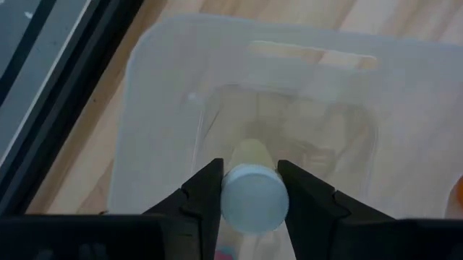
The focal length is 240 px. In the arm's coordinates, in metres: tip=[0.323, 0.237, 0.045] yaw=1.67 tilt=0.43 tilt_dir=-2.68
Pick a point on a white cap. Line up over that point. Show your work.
White cap: pixel (249, 198)
Going straight down, the gripper lands at: (255, 172)
Offset right in the picture ≈ 0.000 m
Offset up in the picture ≈ -0.007 m
Picture right, in the arm's axes = (cos(yaw), sin(yaw)) = (cos(1.67), sin(1.67)) = (-0.099, 0.995)
Picture up, in the arm's axes = (-sin(yaw), cos(yaw)) = (-0.995, -0.099)
Move = offset right · picture right + offset up · picture up = 0.000 · (-0.099, 0.995) + (-0.007) · (-0.995, -0.099) = (0.007, 0.001) m
New position = tip + move = (0.323, 0.237) + (0.007, 0.001) = (0.330, 0.238) m
Length of the move = √(0.007² + 0.001²) = 0.007 m
Already lined up (within 0.02 m)? 0.007 < 0.02, so yes
